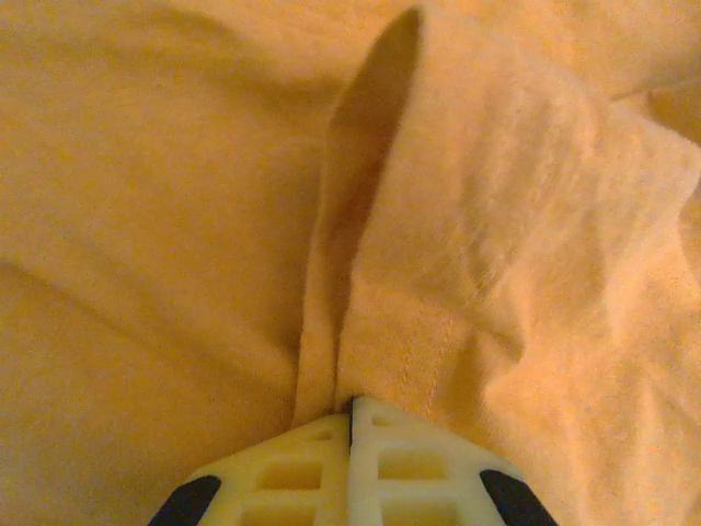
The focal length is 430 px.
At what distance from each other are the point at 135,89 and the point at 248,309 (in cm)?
5.4

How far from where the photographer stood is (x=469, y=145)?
9.7 cm

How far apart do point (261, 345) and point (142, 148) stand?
50mm

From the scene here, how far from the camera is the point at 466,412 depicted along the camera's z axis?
0.104 meters

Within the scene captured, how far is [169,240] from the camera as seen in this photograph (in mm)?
93

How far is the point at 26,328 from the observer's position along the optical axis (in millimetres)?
85

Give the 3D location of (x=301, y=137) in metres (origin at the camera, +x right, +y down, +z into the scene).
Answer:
(-0.010, -0.030, 0.102)

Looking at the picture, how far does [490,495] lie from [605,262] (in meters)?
0.083

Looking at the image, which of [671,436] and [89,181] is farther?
[671,436]

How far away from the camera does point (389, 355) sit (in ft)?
0.317

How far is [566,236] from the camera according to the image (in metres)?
0.113

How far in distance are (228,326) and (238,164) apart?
37 mm

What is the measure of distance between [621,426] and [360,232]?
0.319 feet

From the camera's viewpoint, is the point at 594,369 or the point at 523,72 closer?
the point at 523,72

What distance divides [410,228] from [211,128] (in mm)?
51

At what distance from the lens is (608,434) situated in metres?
0.122

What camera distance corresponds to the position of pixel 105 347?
89 mm

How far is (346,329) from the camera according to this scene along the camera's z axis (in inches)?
3.71

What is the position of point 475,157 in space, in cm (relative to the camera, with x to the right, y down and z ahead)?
(3.0, -2.4, 9.8)

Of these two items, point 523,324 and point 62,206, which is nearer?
point 62,206

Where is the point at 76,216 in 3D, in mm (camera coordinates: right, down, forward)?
(-55, -10, 88)
